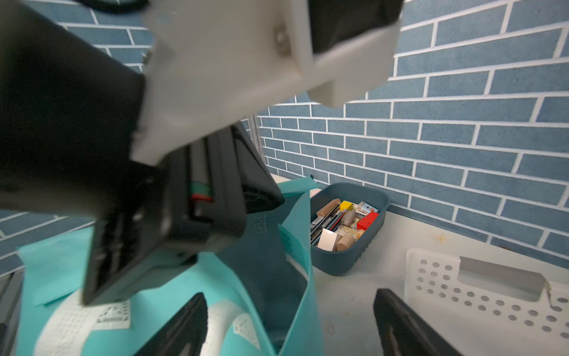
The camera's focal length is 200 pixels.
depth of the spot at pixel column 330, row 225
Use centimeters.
47.0 centimeters
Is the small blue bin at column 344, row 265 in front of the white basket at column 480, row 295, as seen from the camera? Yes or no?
no
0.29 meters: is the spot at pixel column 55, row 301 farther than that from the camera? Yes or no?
no
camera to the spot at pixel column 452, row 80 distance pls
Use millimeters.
370 millimeters
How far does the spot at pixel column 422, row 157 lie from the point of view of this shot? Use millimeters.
458 millimeters
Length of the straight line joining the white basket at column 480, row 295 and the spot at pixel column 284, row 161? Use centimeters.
66.4 centimeters
